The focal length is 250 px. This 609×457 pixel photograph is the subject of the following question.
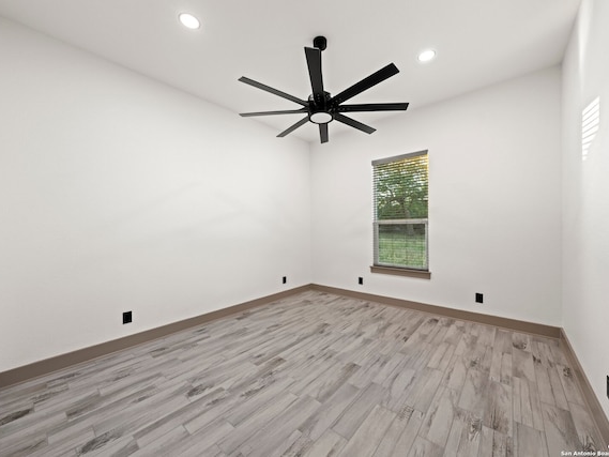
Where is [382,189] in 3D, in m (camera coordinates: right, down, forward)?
(1.28, -0.63, 3.97)

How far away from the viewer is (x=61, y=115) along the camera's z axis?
224 centimetres

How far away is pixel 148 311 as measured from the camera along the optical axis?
2739mm

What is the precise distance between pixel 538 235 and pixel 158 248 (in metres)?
4.23

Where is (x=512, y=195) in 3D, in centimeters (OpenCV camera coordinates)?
(241, -38, 280)

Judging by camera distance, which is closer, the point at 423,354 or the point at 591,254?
the point at 591,254

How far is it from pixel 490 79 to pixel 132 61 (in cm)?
393

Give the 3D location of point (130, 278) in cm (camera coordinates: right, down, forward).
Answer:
(-182, 53, 262)

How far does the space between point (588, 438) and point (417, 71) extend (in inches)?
126

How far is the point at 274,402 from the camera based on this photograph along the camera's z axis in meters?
1.71

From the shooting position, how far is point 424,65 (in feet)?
8.43

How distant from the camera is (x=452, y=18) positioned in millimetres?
1974

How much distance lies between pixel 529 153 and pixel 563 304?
64.5 inches

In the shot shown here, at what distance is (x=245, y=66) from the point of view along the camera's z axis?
2.62 meters

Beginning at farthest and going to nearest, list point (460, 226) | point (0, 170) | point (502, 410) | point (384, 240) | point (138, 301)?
point (384, 240) > point (460, 226) > point (138, 301) > point (0, 170) > point (502, 410)

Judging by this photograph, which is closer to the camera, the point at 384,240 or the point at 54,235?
the point at 54,235

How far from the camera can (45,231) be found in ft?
7.08

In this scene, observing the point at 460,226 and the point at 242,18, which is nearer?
the point at 242,18

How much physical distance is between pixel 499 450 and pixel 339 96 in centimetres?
260

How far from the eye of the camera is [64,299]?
2.24 metres

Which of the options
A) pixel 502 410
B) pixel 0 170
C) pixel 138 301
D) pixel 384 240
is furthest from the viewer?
pixel 384 240

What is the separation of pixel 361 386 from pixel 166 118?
11.1 ft

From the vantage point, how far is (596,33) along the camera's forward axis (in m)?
1.54
